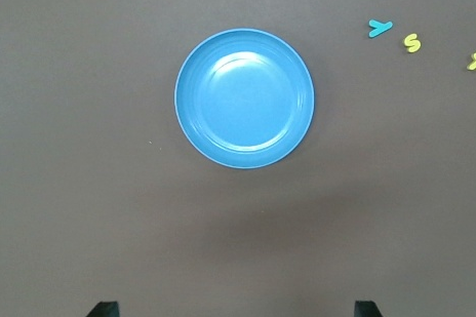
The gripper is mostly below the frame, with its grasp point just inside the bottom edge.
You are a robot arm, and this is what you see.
Operator: Please tell me the depth of the empty blue plate at pixel (243, 100) as seen from the camera. (Unit: metres)
Robot: 0.580 metres.
